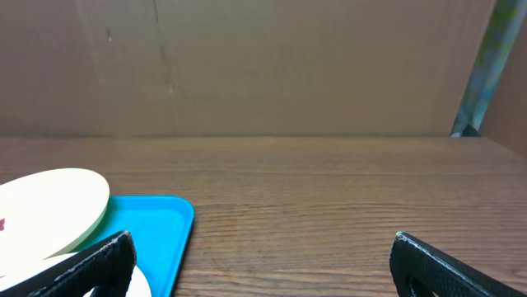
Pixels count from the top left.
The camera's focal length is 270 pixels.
Input: How far left or right should I steer the arm to line up with the white plate at (53, 201)? Answer in cm. No need to be exact. Leave out the unit. Count right as positive.
Output: -30
Input: How far is the tray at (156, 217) from where the picture was taken? Answer in cm. No need to be exact. Leave out the unit.
Output: 37
Input: Lateral offset direction of the tray relative to the TCP: left or right?
Output: left
Input: What's the z-distance of the white plate at (53, 201) from the camera? Answer in cm. No need to be exact. Leave out the unit.
Output: 39
